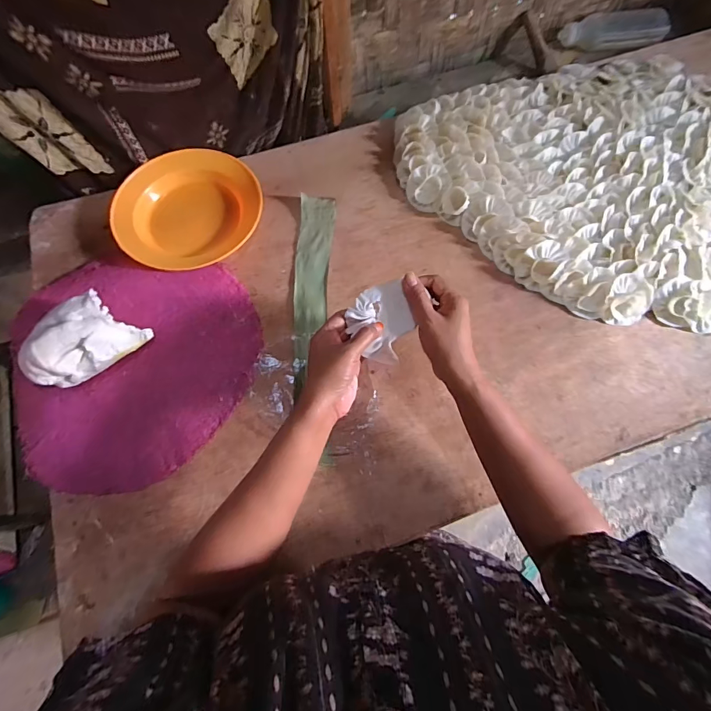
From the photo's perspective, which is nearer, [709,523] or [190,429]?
[190,429]

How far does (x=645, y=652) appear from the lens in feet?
0.720

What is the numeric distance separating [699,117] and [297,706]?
950mm

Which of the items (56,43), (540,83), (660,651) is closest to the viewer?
(660,651)

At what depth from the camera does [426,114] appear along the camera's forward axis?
66.3 cm

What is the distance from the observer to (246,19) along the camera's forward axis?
0.511 m

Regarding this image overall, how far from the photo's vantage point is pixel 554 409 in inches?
21.63

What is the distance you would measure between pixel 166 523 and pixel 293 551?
0.521 ft

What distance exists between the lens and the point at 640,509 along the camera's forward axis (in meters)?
1.358

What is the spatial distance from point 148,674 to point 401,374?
0.397 meters

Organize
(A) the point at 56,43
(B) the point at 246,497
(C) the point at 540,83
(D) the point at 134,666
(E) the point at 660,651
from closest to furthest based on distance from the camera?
1. (E) the point at 660,651
2. (D) the point at 134,666
3. (B) the point at 246,497
4. (A) the point at 56,43
5. (C) the point at 540,83

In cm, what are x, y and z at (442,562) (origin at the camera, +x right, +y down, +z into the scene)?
(6.9, 16.1, 32.5)

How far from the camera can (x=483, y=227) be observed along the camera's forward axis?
0.607 metres

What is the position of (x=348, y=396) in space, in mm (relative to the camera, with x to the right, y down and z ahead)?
(-7, 43, 444)

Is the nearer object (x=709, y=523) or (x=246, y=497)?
(x=246, y=497)

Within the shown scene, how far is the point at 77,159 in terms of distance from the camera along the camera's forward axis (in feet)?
1.980

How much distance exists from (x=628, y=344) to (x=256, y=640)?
584 mm

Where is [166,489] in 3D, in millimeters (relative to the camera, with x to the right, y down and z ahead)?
(-234, 164, 520)

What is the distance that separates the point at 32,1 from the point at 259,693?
2.242 feet

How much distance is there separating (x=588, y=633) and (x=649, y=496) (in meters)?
1.458

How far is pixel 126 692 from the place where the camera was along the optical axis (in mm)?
239

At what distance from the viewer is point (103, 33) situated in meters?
0.479

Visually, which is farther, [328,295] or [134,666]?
[328,295]
